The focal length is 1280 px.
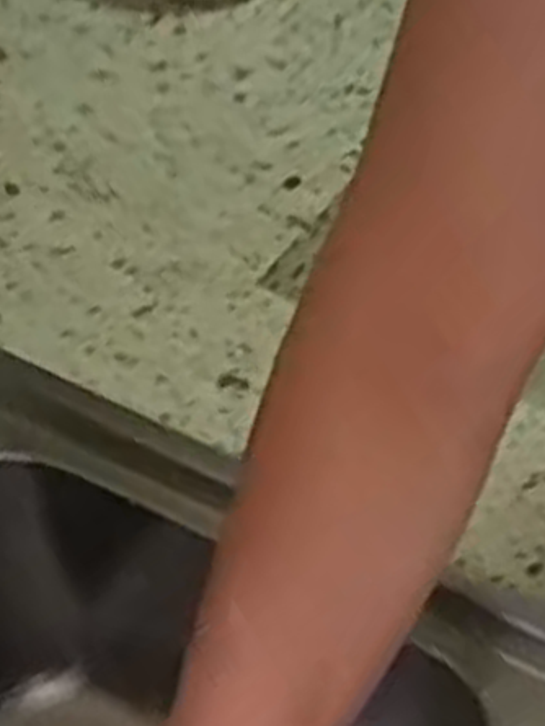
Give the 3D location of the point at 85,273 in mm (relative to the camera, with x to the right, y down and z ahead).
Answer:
(-96, -45, 684)

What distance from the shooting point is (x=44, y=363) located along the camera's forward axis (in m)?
0.635

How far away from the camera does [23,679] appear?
2.333 ft

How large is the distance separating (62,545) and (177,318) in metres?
0.155

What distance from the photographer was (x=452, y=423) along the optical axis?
38.5cm

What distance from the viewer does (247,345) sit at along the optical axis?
646 millimetres

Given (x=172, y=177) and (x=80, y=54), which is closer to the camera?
(x=172, y=177)

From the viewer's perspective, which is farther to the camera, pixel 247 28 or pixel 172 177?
pixel 247 28

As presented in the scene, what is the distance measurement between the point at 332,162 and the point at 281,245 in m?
0.069

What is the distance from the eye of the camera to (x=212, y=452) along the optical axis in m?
0.591

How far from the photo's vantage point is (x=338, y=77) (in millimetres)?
799

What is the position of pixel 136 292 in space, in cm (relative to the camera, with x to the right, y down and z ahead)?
(-6.9, -3.5, 67.3)

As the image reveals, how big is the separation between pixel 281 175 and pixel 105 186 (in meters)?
0.097

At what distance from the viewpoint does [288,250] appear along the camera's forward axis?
0.701 metres

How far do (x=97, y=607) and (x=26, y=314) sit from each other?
176mm

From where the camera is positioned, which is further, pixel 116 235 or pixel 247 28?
pixel 247 28

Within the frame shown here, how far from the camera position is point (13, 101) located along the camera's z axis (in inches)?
30.96

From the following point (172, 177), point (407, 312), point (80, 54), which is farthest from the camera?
point (80, 54)

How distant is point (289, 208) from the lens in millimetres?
719

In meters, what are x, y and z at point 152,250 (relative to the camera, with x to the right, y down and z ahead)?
(-0.062, -0.057, 0.694)

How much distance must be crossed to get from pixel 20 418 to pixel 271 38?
13.27 inches

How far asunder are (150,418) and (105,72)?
0.936ft

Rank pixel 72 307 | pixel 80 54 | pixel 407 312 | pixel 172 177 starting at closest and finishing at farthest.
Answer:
pixel 407 312 → pixel 72 307 → pixel 172 177 → pixel 80 54
